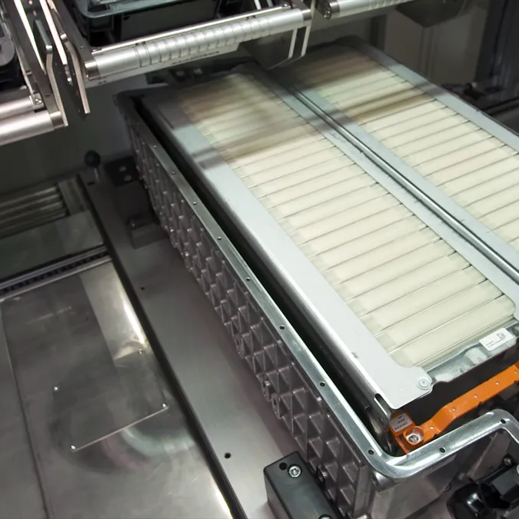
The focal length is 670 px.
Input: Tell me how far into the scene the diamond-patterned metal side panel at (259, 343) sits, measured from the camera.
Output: 35 inches.
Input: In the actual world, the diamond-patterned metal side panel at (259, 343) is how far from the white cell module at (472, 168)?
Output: 15 inches.
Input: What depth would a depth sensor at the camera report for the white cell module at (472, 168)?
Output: 37 inches.
